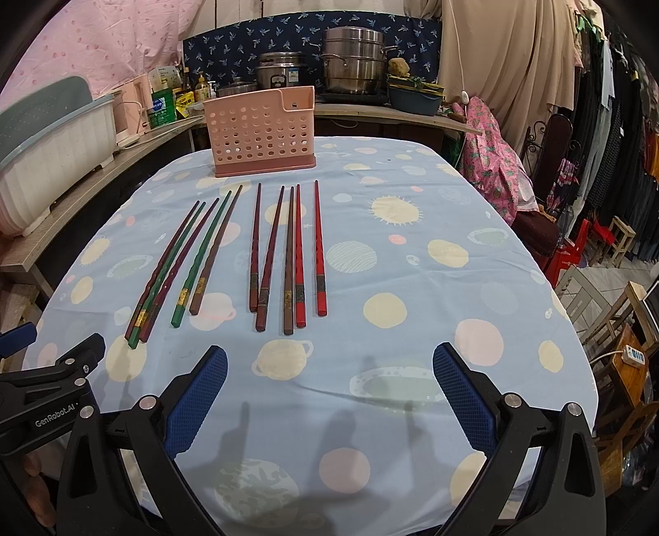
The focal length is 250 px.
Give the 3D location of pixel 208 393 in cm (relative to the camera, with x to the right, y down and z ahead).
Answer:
(-5.0, 4.8, 8.9)

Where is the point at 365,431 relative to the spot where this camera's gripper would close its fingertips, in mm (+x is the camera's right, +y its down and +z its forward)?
(20, 58, 7)

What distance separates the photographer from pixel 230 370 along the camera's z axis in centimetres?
16.5

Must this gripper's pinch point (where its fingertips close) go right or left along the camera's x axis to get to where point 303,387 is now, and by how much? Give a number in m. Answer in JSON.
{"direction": "left", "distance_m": 0.020}

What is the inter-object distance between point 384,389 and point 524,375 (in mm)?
122

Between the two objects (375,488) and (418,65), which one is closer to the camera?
(375,488)

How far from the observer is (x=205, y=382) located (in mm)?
87

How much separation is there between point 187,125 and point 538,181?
1.65 metres

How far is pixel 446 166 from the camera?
1.459 ft

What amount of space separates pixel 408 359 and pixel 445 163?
0.45 meters

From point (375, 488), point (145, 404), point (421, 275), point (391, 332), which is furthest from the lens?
point (421, 275)

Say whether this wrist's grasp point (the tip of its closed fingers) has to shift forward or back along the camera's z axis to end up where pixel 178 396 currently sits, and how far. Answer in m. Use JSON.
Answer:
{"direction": "back", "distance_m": 0.060}

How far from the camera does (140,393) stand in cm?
14.2

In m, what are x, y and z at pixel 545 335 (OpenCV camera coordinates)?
(0.204, 0.055, 0.174)

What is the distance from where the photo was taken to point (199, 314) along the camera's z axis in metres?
0.20

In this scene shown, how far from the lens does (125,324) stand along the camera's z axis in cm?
18.6

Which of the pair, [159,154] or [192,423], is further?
[159,154]

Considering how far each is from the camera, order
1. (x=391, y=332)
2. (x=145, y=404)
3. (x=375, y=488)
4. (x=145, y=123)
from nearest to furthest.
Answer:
(x=145, y=404)
(x=375, y=488)
(x=391, y=332)
(x=145, y=123)

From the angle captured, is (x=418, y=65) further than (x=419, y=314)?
Yes

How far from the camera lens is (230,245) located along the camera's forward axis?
10.39 inches

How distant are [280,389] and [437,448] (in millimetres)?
111

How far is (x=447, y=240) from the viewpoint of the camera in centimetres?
26.8

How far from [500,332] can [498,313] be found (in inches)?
0.83

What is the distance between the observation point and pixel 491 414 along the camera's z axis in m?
0.06

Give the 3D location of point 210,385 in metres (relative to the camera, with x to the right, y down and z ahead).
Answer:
(-0.051, 0.045, 0.091)

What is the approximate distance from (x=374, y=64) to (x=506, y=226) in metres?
0.94

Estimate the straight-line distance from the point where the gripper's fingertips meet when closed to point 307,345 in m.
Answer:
0.06
